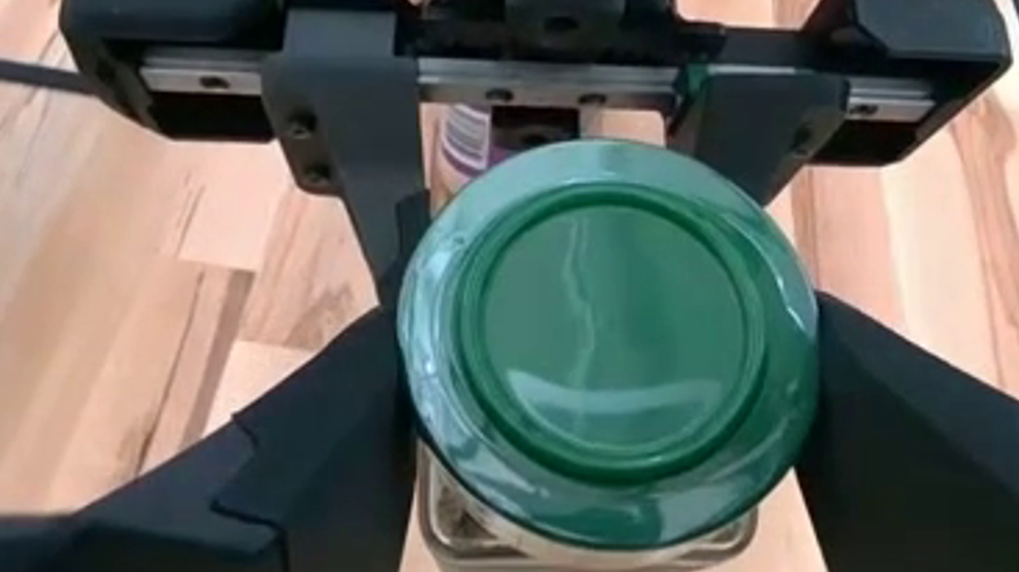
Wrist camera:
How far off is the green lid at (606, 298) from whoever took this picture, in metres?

Around 0.092 m.

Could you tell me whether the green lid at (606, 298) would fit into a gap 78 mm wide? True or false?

true

